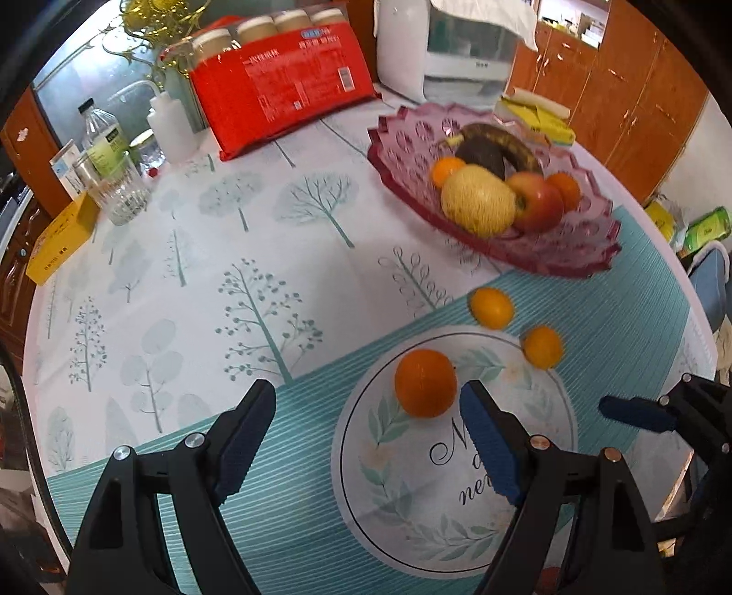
Prompt: Tell me the distance from the viewpoint to the tablecloth located at <183, 274>.
Response: About 242 mm.

Prompt: how far away is the orange located at <426, 382> from the camera in this shot
Response: About 162 mm.

Prompt: Which of these is closer to the viewer: the point at <207, 187> or the point at <576, 411>?
Response: The point at <576, 411>.

Prompt: Give me the range from the camera to the point at <287, 290>.
Response: About 234 mm.

Prompt: How far is the point at <549, 121> from where the picture was taken?
Response: About 324 mm.

Prompt: Which sits closer to the camera, the point at <385, 131> or the point at <217, 353>, in this frame?
Response: The point at <217, 353>.

Prompt: Tell me the distance from the camera to the point at <456, 309>.
Response: About 227 mm.

